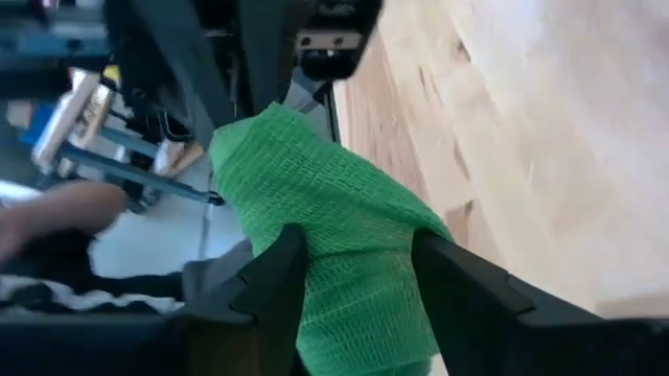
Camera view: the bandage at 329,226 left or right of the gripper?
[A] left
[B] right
A
